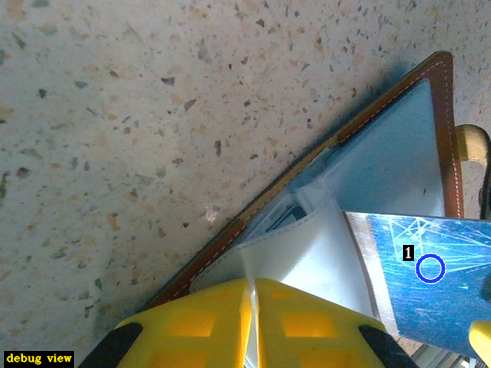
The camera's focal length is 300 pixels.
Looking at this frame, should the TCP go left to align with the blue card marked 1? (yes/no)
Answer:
No.
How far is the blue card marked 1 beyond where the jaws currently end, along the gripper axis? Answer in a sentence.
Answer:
Along the tool axis, the blue card marked 1 sits beyond the tool tip by 0.5cm.
